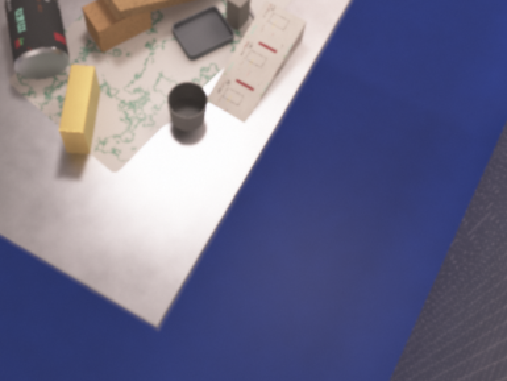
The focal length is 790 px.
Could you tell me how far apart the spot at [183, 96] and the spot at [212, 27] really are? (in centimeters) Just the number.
12
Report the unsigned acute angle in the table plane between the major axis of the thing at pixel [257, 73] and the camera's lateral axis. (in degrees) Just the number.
59
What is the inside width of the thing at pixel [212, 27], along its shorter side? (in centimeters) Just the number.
6
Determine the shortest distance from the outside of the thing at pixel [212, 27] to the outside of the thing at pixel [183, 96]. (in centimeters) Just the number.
6
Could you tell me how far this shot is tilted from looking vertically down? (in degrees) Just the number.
21
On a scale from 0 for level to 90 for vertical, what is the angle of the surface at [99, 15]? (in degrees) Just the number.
0
